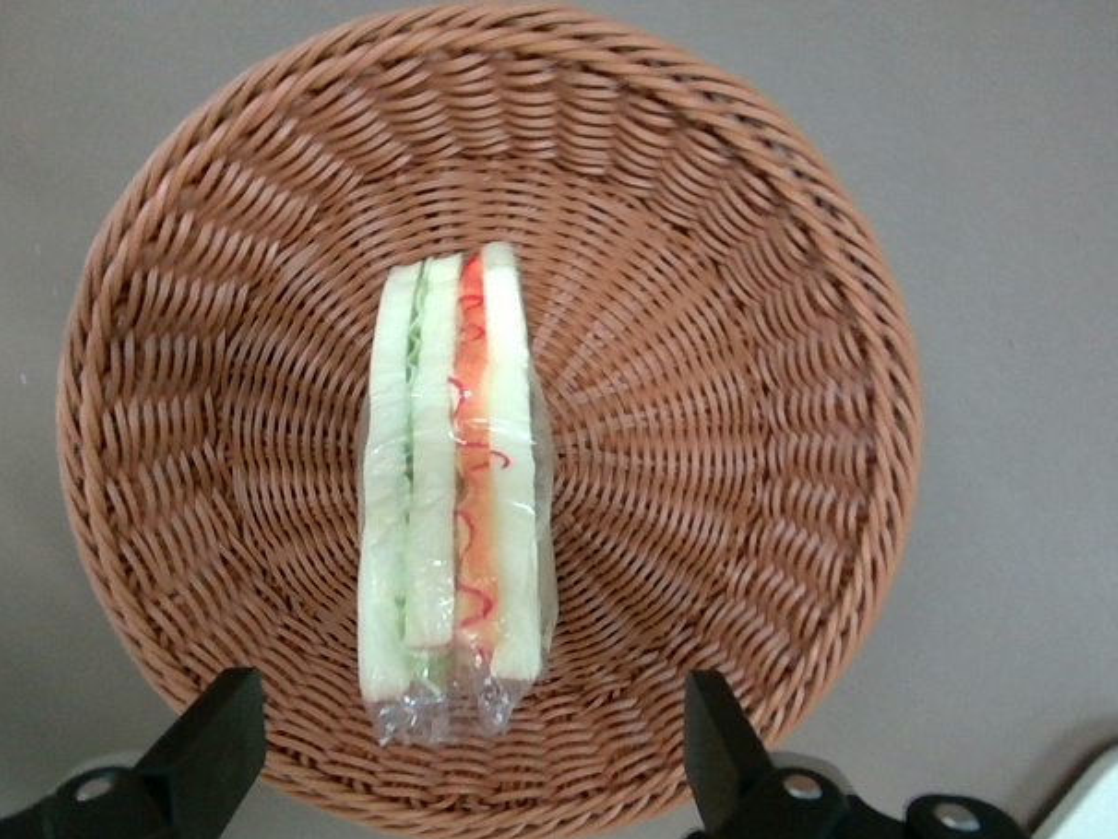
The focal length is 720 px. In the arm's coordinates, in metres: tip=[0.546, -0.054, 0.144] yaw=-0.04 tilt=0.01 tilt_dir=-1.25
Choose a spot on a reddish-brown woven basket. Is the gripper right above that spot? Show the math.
Reddish-brown woven basket: at (722, 345)
Going straight down, the gripper lands at: (483, 650)
Offset right in the picture: about 0.086 m
Offset up in the picture: about 0.072 m
Picture right, in the arm's axes = (cos(yaw), sin(yaw)) = (cos(-0.04), sin(-0.04)) = (0.999, -0.040)
Picture up, in the arm's axes = (-sin(yaw), cos(yaw)) = (0.040, 0.999)
Move = offset right * picture right + offset up * picture up = 0.086 * (0.999, -0.040) + 0.072 * (0.040, 0.999) = (0.089, 0.068) m
New position = tip + move = (0.546, -0.054) + (0.089, 0.068) = (0.635, 0.014) m
Distance to move = sqrt(0.089^2 + 0.068^2) = 0.112 m
Lined up (within 0.02 m)? 0.112 >= 0.02, so no
